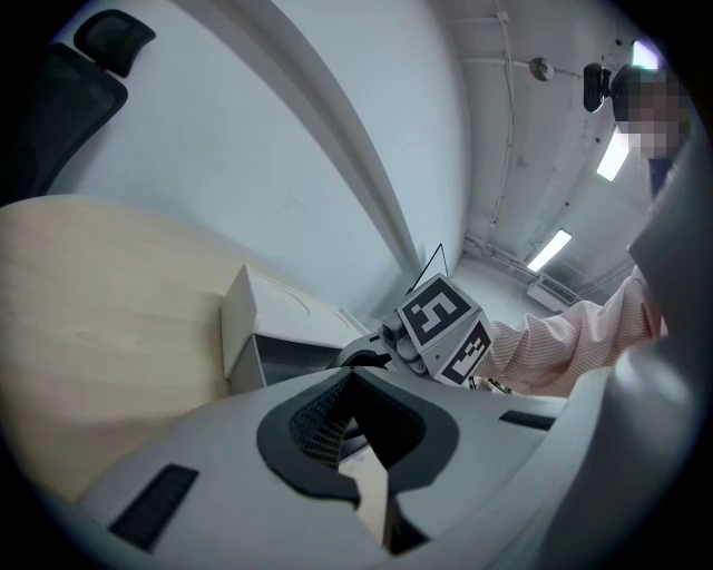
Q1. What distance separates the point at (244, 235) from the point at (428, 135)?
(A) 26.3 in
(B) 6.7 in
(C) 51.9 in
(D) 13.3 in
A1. (C)

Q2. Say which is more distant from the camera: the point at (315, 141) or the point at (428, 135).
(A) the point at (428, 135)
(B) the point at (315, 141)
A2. (A)

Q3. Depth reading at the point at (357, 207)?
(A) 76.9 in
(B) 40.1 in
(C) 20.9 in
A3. (B)

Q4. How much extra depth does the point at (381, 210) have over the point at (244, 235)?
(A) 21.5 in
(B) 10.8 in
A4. (A)

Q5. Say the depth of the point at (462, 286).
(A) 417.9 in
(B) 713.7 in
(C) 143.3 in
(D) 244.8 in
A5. (C)

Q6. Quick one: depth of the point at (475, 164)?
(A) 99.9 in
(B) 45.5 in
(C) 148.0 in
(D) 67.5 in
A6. (D)

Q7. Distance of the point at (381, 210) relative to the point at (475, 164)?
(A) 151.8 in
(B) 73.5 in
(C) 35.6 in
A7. (B)

